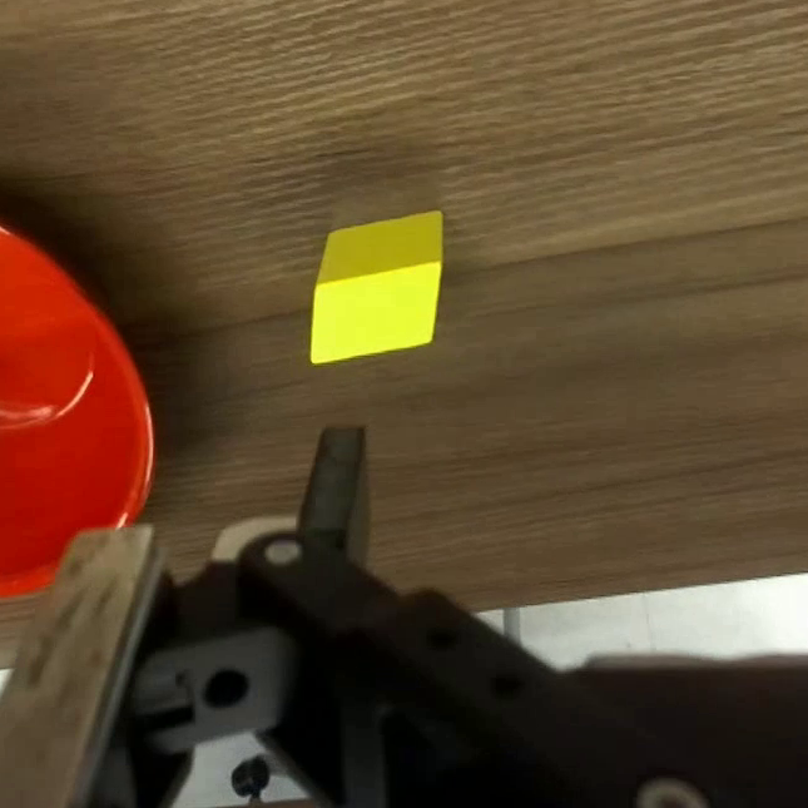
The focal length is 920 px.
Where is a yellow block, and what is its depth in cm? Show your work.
Position in the image: (375, 298)
Endpoints: (316, 287), (437, 287)
Size in the image = 437 - 316 = 121 px
Actual size: about 3.5 cm
Depth = focal length * actual size / size in the image = 920 * 3.5 / 121 = 26.6 cm
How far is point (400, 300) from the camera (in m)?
0.271
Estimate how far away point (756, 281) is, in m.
0.317
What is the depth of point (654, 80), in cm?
28.1
